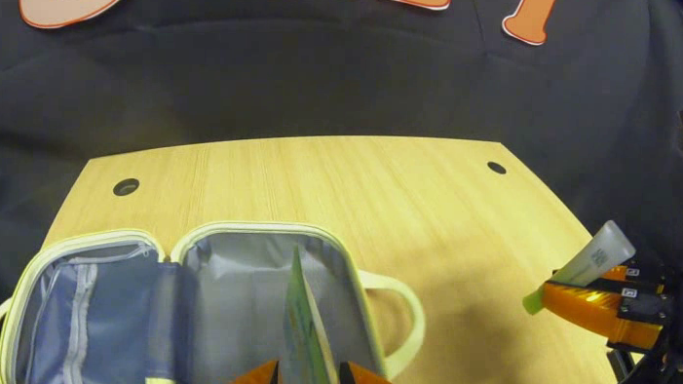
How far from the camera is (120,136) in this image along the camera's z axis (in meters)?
0.561

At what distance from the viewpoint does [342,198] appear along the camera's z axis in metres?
0.575

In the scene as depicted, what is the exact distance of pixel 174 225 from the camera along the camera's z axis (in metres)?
0.462

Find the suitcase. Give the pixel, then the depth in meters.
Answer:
(109, 335), 0.241 meters

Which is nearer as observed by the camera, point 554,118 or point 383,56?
point 383,56

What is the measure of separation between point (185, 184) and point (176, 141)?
15.6 centimetres

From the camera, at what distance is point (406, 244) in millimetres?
500

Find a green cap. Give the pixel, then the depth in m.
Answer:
(534, 302), 0.260 m

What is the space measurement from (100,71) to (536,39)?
976 millimetres

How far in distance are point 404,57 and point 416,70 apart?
47 millimetres

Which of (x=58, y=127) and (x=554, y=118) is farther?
(x=554, y=118)

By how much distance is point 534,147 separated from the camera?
91.5cm

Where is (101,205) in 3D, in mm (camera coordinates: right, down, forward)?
(-458, 11, 472)

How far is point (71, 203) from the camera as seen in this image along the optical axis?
461 mm

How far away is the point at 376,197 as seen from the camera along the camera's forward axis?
59.2 centimetres

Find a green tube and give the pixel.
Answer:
(306, 335)

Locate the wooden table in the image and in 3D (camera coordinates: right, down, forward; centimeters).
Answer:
[430, 208], at (17.2, 3.2, 58.8)

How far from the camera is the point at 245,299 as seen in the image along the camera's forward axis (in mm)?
366

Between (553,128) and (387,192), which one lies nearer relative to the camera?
(387,192)

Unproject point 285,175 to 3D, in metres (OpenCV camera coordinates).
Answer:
(-0.109, -0.038, 0.611)

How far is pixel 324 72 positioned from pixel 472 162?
45.7 centimetres
